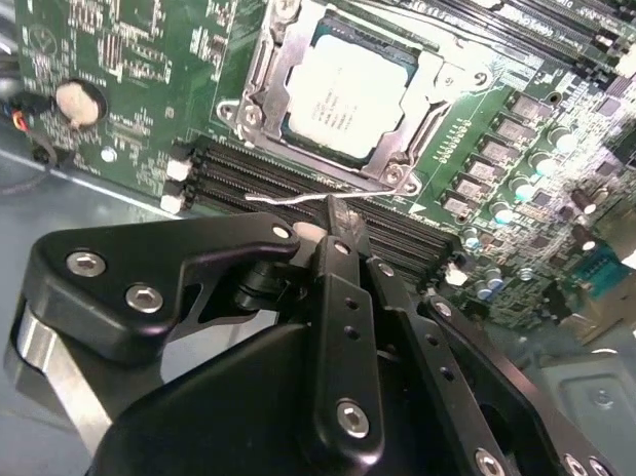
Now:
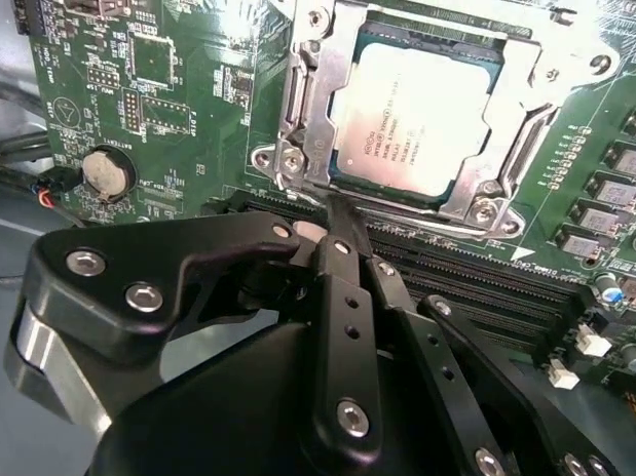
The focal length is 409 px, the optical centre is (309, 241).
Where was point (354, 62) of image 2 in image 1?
[311, 46]
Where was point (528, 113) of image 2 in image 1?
[431, 105]
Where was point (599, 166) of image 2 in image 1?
[473, 150]
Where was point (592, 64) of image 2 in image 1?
[475, 77]
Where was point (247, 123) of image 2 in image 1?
[216, 79]
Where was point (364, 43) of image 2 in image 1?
[320, 33]
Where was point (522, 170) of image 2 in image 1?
[423, 146]
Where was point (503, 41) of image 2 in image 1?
[420, 51]
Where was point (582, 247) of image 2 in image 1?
[456, 207]
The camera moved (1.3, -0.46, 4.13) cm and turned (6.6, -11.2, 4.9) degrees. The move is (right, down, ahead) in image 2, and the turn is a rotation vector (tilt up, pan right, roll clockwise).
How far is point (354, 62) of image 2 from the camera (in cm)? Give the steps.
Match in image 1: (311, 46)
Lens distortion: small
Corrected for the turn = (311, 46) rotated by (-6.6, 11.2, -4.9) degrees = (376, 96)
Parallax in y = 96 - 62 = 34 px
Pixels from centre = 96 - 241 = -145 px
Depth = (focal length × move down - pixels from centre × move ahead) / parallax = (409 × (-0.46) - (-145) × 4.13) / 34 = (-188.14 - (-598.85)) / 34 = 410.71 / 34 = 12.1 cm
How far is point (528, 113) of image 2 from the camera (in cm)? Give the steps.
Match in image 1: (431, 105)
Lens distortion: small
Corrected for the turn = (431, 105) rotated by (-6.6, 11.2, -4.9) degrees = (508, 134)
Parallax in y = 134 - 113 = 21 px
Pixels from centre = 134 - 241 = -107 px
Depth = (focal length × move down - pixels from centre × move ahead) / parallax = (409 × (-0.46) - (-107) × 4.13) / 21 = (-188.14 - (-441.91)) / 21 = 253.77 / 21 = 12.1 cm
